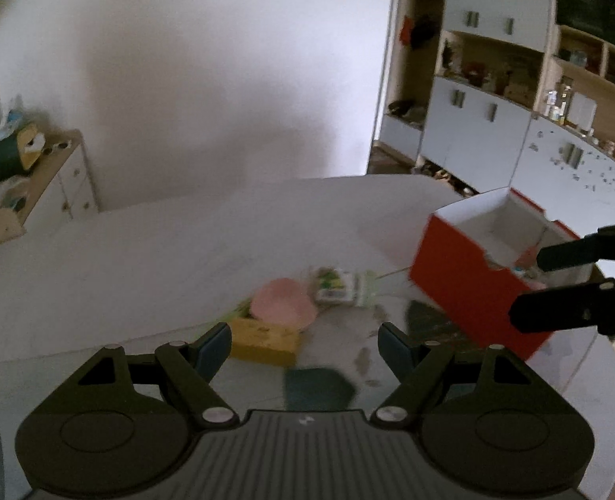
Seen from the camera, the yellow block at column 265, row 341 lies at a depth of 10.7 in.
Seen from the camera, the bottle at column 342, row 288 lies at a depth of 12.9 in.
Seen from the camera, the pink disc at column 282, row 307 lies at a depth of 12.6 in.
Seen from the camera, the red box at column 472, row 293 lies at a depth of 12.2 in.
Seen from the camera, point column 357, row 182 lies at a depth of 24.6 in.
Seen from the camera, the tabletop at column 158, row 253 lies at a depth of 15.6 in.
